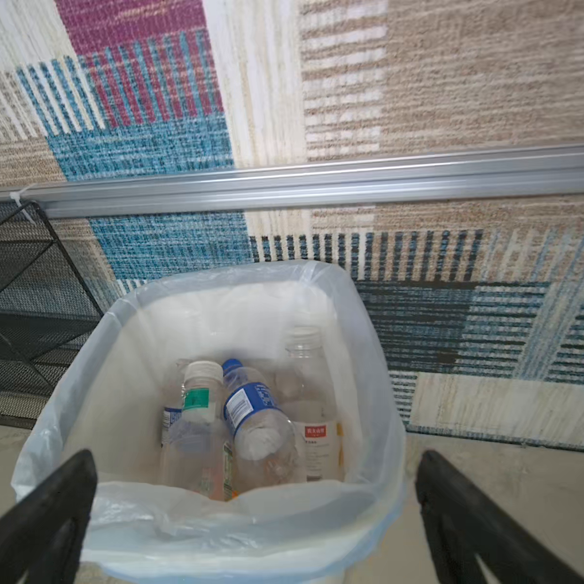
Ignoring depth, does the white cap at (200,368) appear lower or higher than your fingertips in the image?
higher
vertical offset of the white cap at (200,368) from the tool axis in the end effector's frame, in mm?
149 down
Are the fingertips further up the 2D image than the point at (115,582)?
yes
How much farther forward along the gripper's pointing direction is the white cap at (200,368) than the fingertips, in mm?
225
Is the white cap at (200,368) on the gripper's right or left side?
left
